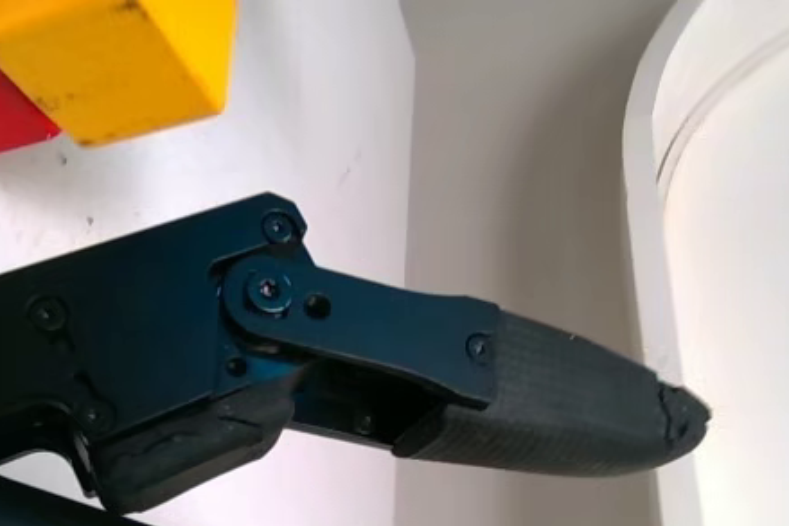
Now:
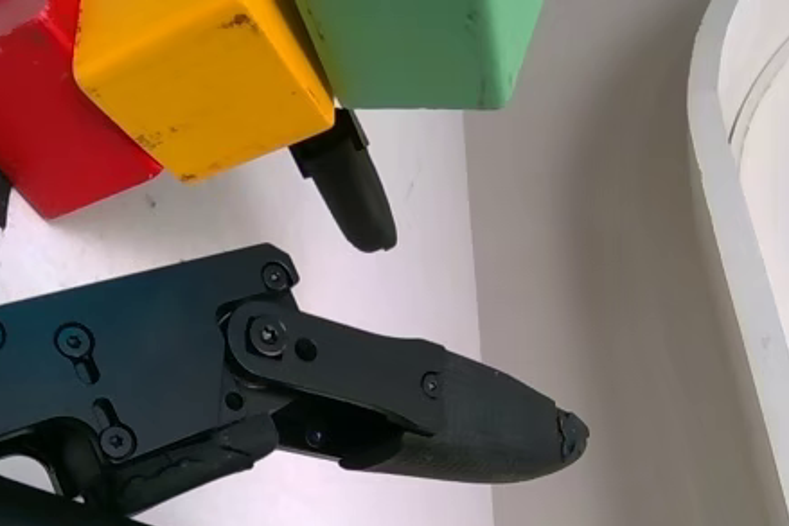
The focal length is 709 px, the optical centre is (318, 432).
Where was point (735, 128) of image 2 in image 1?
[666, 159]
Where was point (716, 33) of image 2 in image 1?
[657, 62]
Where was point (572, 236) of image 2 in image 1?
[505, 239]
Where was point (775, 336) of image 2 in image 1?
[672, 356]
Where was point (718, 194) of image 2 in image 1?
[639, 216]
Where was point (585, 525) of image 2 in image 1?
[485, 516]
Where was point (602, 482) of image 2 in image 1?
[506, 477]
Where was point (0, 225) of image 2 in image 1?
out of view
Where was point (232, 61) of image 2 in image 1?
[125, 41]
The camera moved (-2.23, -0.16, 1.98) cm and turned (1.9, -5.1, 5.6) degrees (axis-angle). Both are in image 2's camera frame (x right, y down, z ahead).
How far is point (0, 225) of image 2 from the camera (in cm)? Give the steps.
Match in image 1: out of view, so can't triangulate
Estimated depth ≈ 20.7 cm
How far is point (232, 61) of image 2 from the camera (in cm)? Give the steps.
Match in image 1: (125, 41)
Lens distortion: small
With the camera's turn undone = (125, 41) rotated by (-1.9, 5.1, -5.6) degrees = (160, 96)
Parallax in x = 160 − 232 = -72 px
Pixels from centre = 160 − 318 = -158 px
Depth = (focal length × move right − pixels from centre × move ahead) ÷ parallax = (709 × (-2.23) − (-158) × 1.98) ÷ (-72) = (-1581.07 − (-312.84)) ÷ (-72) = -1268.23 ÷ (-72) = 17.6 cm
